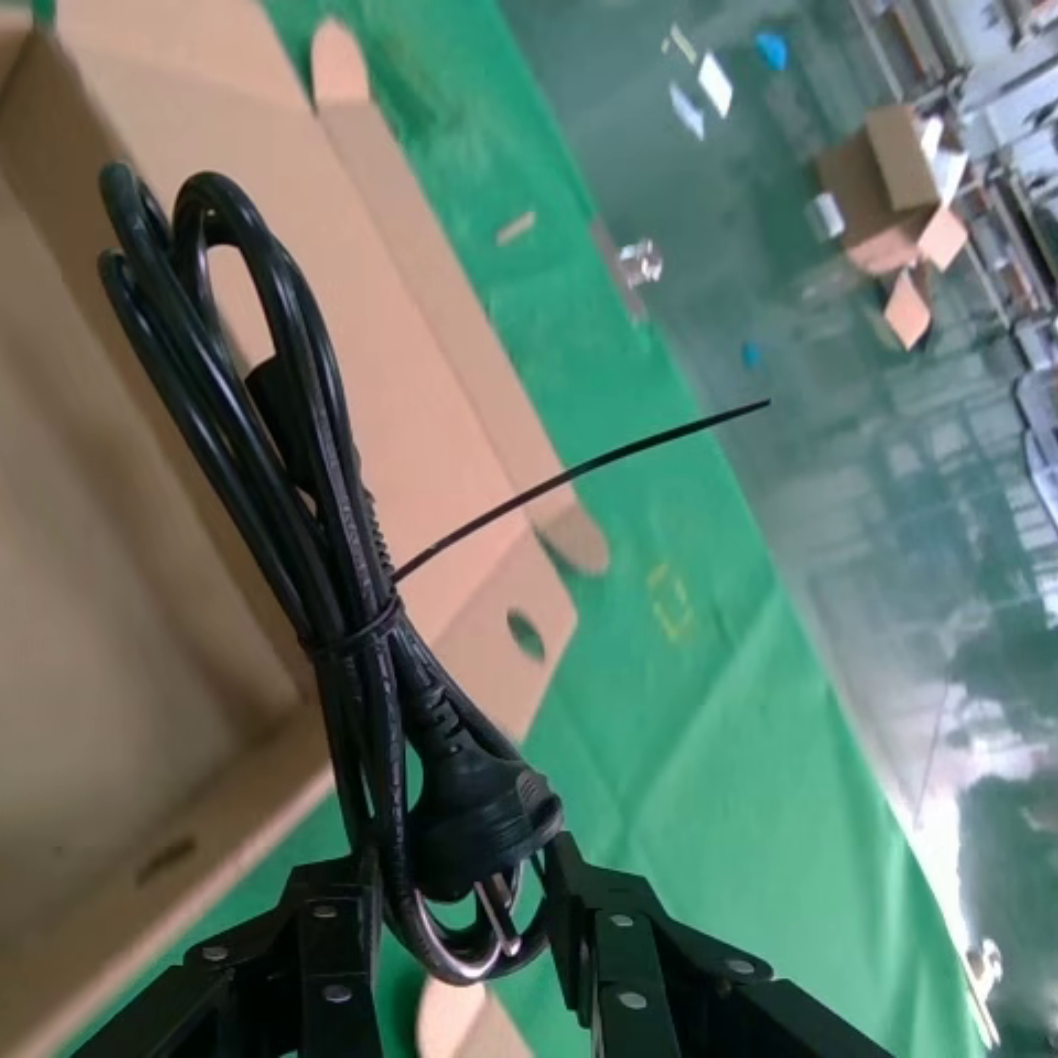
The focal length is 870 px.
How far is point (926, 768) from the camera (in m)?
3.053
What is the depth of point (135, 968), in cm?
19.4
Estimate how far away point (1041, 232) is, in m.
5.479
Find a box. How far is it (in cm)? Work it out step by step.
Pixel: (878, 175)
Endpoints: (855, 133), (915, 261)
Size in pixels = sqrt((915 - 855)^2 + (261 - 133)^2) = 141 px
Physical size ≈ 63.0 cm
Depth = focal length * physical size / size in pixels = 870 * 63.0 / 141 = 388.7 cm
